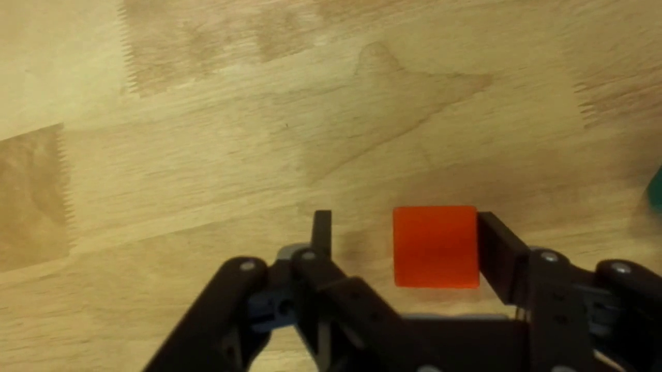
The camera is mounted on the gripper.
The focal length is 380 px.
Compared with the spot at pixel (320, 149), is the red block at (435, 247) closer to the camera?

yes

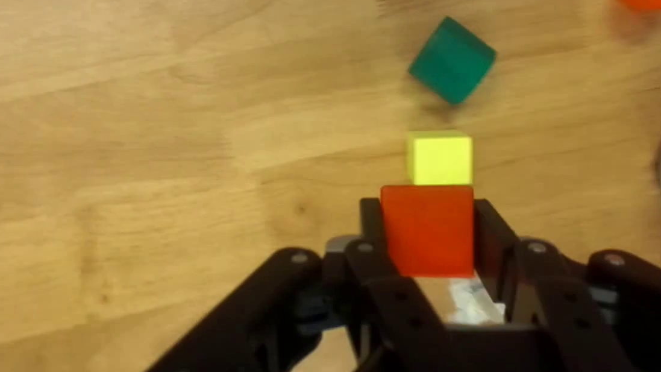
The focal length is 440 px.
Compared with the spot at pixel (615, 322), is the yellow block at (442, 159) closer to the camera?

no

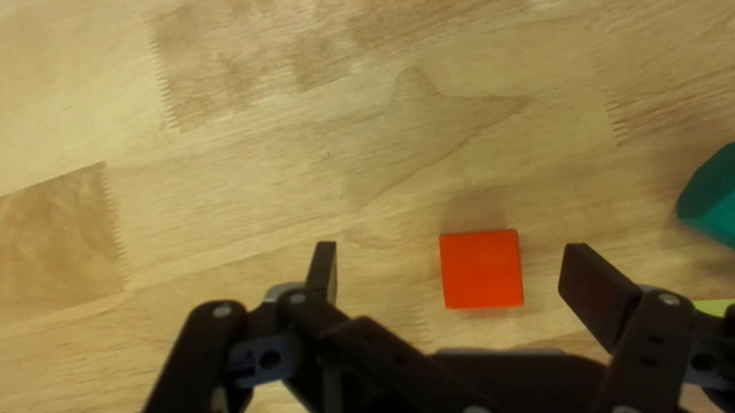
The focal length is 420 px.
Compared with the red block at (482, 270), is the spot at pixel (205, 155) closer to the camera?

no

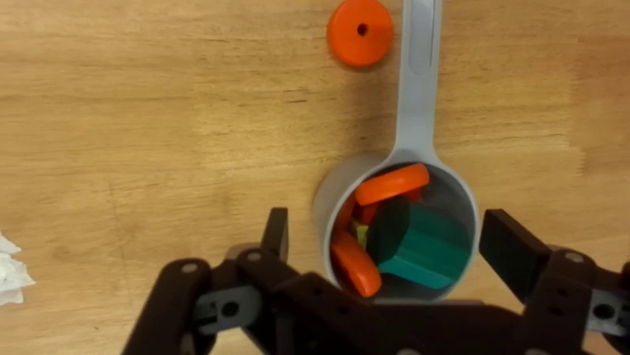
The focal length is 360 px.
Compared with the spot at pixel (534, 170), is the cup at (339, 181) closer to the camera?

yes

